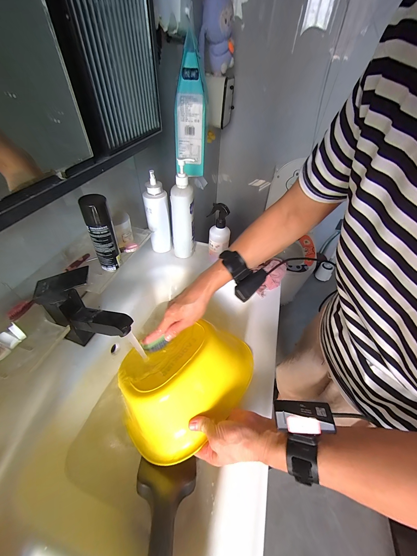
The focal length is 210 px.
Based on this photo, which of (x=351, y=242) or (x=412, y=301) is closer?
(x=412, y=301)

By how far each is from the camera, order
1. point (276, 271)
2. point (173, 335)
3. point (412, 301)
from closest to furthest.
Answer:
1. point (412, 301)
2. point (173, 335)
3. point (276, 271)

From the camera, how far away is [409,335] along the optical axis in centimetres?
21.2

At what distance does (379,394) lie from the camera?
305mm

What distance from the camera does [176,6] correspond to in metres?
0.580

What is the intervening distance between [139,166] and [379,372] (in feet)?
2.769

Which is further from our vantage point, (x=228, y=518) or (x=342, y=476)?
(x=228, y=518)

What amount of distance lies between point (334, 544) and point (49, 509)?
1043 mm

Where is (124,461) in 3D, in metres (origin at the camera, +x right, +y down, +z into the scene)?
(-0.151, 0.329, 0.381)

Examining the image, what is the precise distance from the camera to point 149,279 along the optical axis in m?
0.600

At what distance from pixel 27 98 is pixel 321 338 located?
75.0cm

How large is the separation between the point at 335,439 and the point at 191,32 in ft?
2.812

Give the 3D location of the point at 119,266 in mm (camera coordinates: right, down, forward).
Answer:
(-189, -25, 451)

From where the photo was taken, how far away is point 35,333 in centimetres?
35.0

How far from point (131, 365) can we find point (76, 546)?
23.0 cm

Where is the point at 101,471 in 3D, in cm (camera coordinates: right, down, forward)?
(-18.0, 32.6, 36.0)

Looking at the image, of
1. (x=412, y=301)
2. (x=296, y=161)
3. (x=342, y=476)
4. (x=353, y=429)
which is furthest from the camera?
(x=296, y=161)

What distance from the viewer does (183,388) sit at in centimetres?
34.6

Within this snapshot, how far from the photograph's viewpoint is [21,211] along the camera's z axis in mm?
239

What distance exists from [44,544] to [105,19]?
27.56 inches

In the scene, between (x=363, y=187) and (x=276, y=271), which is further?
(x=276, y=271)

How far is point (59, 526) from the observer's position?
0.288m

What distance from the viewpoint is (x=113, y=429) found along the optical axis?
0.420m
